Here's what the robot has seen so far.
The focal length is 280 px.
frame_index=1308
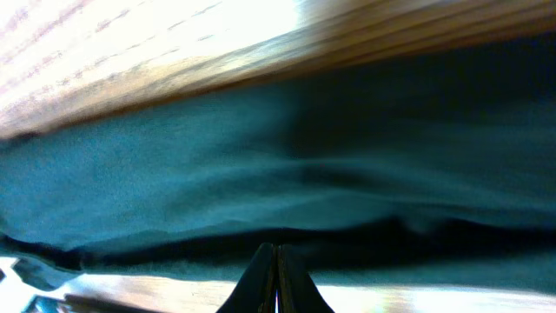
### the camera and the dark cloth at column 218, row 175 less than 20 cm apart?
Yep

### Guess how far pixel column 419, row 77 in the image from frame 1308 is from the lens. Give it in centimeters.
9.1 cm

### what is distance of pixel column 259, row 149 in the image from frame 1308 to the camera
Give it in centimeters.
12.5 cm

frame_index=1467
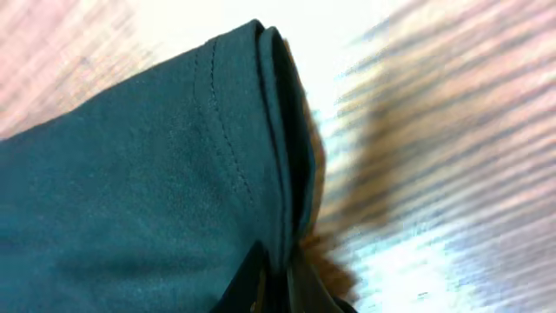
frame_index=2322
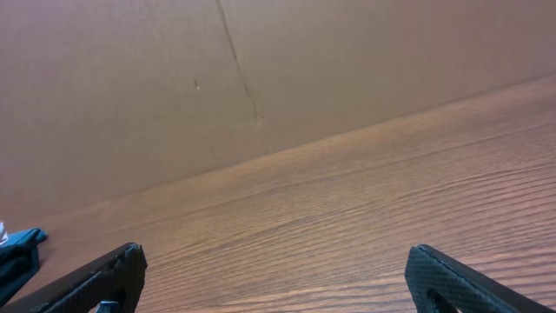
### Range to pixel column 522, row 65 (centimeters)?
54.6 cm

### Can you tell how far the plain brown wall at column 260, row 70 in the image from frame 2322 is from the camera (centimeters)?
57.6 cm

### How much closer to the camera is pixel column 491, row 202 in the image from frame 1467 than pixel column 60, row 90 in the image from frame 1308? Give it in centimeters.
4.9 cm

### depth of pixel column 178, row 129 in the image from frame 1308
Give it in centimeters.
13.5 cm

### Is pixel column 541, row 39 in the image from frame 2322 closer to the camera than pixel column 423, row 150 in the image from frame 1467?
Nope

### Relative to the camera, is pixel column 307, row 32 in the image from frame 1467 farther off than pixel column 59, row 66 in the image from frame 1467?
Nope

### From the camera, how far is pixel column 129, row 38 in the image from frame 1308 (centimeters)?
11.0 cm

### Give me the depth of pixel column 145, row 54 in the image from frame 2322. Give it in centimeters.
57.3 cm

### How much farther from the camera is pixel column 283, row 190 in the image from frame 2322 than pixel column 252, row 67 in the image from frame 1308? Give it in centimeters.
38.6 cm

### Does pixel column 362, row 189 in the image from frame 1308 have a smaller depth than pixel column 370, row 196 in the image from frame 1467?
Nope

